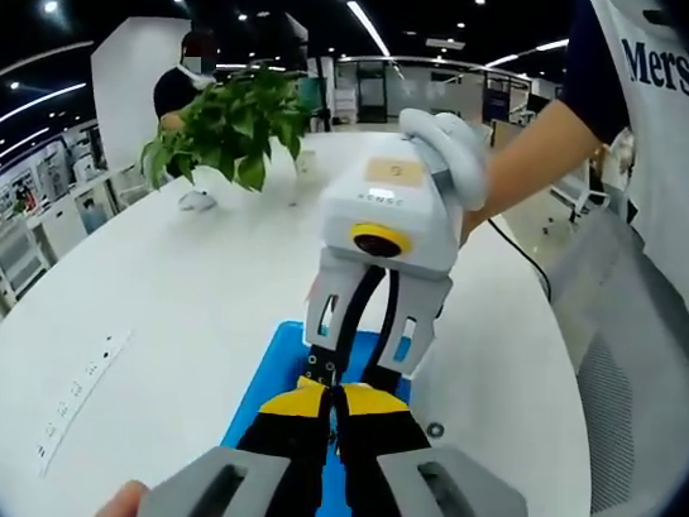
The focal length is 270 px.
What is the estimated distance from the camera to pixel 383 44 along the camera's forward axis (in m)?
4.642

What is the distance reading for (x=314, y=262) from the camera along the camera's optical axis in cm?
41.2

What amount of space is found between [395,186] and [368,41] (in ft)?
21.586

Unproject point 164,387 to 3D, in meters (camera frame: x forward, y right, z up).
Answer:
(0.219, -0.196, -0.141)

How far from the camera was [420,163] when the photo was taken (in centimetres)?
11.2

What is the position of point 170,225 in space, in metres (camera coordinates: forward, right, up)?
(0.566, -0.436, 0.086)

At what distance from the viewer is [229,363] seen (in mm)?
257

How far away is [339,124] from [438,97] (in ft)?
8.225

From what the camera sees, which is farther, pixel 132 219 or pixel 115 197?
pixel 115 197

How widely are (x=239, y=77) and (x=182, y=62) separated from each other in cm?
101.9

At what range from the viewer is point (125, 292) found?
35.2 centimetres

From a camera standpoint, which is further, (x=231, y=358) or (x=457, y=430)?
(x=231, y=358)

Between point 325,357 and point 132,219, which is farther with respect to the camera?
point 132,219

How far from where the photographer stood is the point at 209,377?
0.238 metres

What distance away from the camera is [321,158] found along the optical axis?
99.1cm

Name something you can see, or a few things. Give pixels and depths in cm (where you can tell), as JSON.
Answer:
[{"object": "blue container", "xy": [276, 378], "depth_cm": 21.5}, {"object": "potted plant", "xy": [231, 130], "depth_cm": 43.8}, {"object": "power strip", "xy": [80, 383]}]

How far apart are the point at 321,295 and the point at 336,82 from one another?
6.951 metres

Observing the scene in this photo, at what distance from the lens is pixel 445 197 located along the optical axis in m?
0.123
